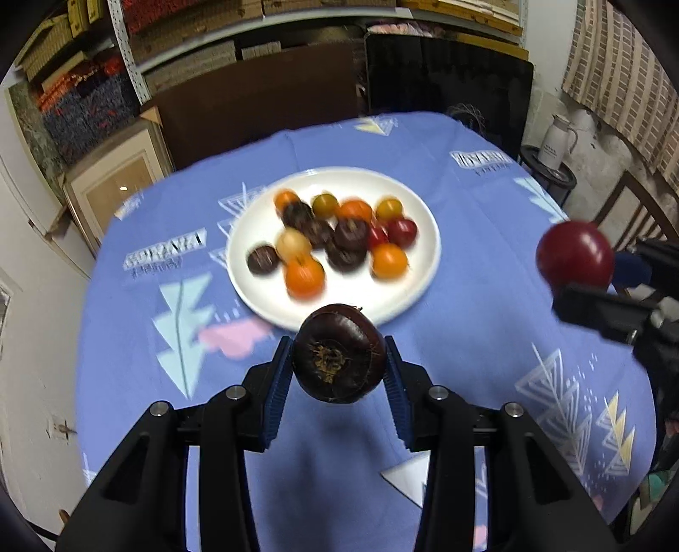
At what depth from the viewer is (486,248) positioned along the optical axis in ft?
1.008

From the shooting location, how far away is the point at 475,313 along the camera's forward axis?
10.40 inches

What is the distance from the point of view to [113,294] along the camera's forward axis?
0.311m

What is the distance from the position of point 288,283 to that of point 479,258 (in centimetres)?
23.8

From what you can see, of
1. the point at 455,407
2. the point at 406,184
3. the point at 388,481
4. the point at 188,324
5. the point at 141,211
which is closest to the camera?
the point at 455,407

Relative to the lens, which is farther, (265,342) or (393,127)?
(393,127)

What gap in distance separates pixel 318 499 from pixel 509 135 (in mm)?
1764

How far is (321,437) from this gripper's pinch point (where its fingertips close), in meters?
0.138

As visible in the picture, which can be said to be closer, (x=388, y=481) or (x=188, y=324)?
(x=388, y=481)

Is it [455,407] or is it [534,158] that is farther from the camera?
[534,158]

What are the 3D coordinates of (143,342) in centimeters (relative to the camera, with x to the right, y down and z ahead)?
(-25.3, 8.3, 26.8)

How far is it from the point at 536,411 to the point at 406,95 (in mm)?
1139

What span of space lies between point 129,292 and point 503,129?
5.684ft

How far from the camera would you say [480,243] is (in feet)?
1.028

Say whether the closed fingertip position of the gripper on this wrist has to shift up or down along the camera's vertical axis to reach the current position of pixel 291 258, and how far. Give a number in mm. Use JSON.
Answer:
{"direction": "up", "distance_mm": 57}

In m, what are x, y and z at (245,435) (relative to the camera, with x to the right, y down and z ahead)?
(-0.026, 0.045, 0.062)

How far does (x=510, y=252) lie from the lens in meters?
0.301

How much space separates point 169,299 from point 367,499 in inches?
13.11

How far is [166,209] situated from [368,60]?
88.5cm

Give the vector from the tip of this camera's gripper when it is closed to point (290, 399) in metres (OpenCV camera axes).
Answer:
(-0.044, 0.082, 0.102)

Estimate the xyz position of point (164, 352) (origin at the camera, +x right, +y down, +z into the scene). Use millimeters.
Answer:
(-210, 89, 261)

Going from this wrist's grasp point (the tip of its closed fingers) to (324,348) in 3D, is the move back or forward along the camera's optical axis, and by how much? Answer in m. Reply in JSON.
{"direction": "back", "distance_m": 0.028}

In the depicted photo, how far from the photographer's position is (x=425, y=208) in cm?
31.1

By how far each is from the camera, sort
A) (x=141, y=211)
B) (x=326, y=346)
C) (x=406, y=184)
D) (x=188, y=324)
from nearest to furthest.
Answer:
(x=326, y=346), (x=188, y=324), (x=406, y=184), (x=141, y=211)

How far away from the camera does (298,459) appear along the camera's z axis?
7.87 inches

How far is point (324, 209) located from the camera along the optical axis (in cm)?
32.7

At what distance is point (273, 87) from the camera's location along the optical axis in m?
0.799
